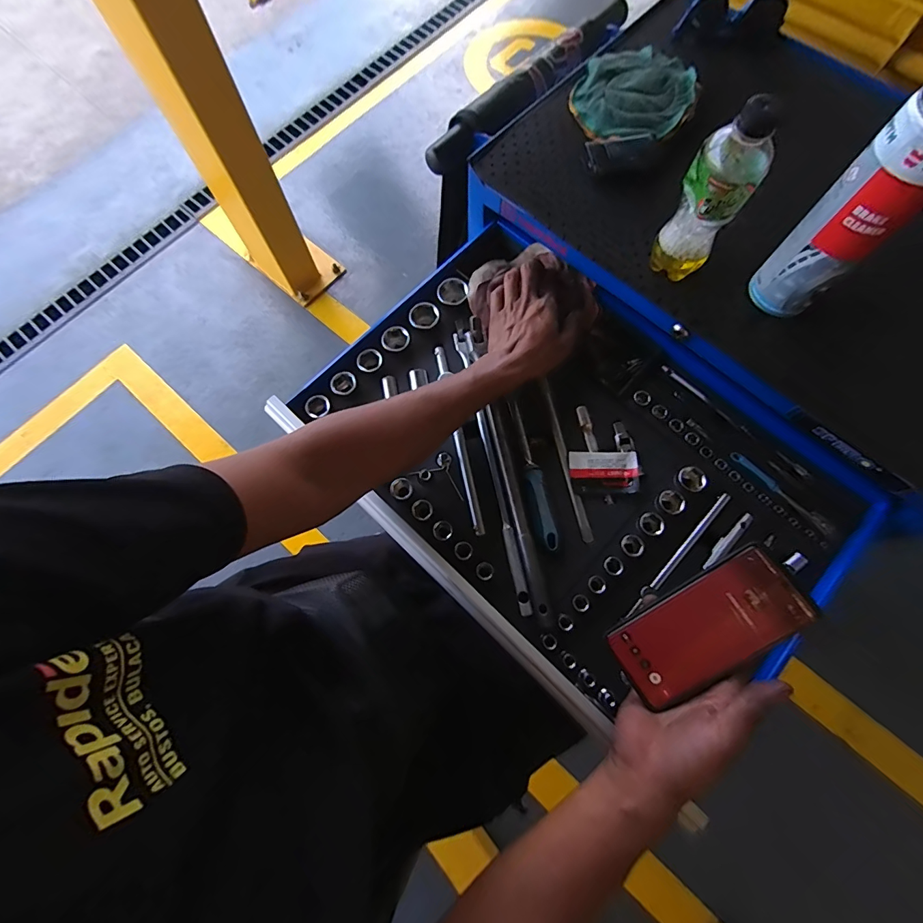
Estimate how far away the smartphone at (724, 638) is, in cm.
38.8
